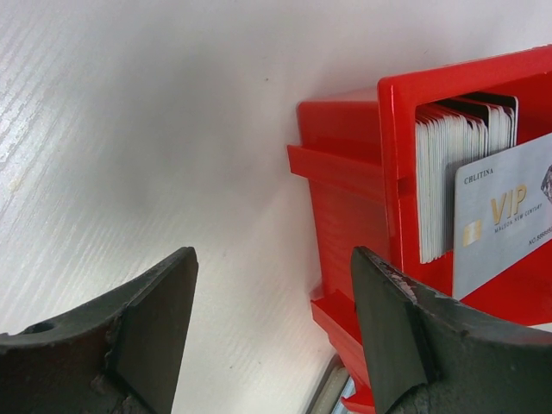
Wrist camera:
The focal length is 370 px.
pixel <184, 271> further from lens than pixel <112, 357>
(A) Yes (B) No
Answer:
(A)
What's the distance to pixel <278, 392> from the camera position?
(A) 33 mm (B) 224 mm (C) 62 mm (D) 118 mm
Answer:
(B)
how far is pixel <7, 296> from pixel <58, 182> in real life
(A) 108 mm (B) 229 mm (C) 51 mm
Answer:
(C)
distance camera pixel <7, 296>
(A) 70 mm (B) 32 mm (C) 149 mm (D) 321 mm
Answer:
(C)
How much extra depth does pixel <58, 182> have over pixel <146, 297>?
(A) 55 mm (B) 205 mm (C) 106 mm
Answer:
(A)
